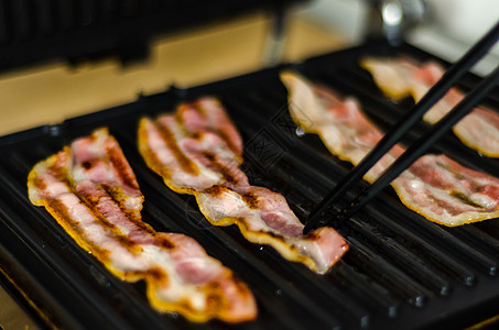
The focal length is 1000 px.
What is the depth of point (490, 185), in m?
0.625
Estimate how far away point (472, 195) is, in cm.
62.1
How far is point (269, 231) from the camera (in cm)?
56.8
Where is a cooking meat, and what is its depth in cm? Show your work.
Position in the image: (131, 241)
Endpoints: (45, 160), (243, 320)
Apparent span = sqrt((243 - 45)**2 + (320 - 160)**2) = 255 px
Physical span ~ 14.5 cm
Depth = focal length * physical span / apparent span = 1000 * 14.5 / 255 = 56.9 cm
